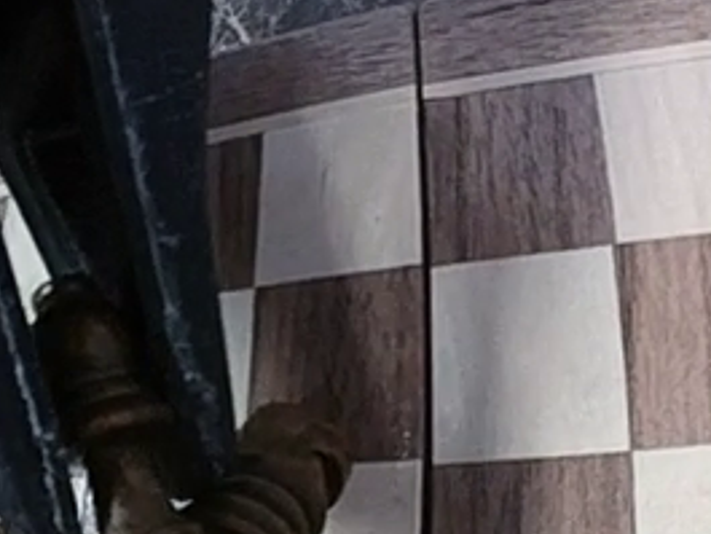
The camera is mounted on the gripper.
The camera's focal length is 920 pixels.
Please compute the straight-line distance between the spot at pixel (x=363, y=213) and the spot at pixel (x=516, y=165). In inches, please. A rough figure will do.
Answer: 1 inch.
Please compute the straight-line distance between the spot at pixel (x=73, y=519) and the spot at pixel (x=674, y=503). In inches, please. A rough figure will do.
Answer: 3 inches.
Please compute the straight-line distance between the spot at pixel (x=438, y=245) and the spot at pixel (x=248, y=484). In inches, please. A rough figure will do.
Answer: 2 inches.
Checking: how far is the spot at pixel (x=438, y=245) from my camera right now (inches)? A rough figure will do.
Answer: 6 inches.
